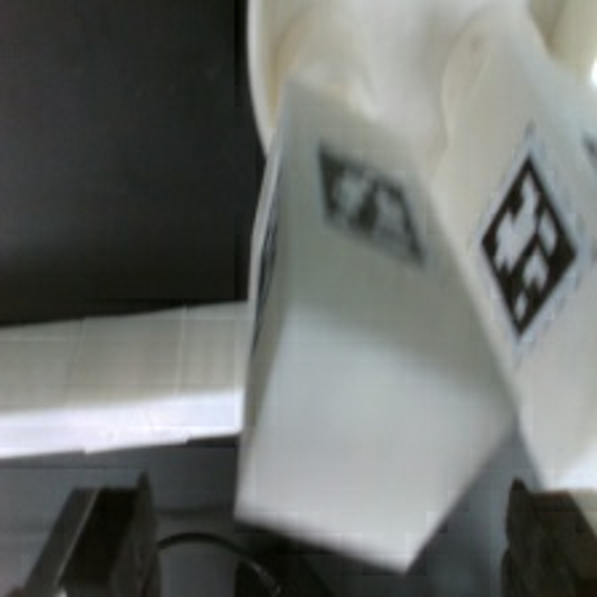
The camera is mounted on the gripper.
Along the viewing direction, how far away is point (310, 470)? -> Around 7.3 cm.
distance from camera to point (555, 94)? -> I'd estimate 10.9 cm.
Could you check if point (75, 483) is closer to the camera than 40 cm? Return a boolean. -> True
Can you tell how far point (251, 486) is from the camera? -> Roughly 7.5 cm from the viewpoint.
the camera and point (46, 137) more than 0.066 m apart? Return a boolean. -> True
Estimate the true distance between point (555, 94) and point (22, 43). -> Around 16.8 cm.
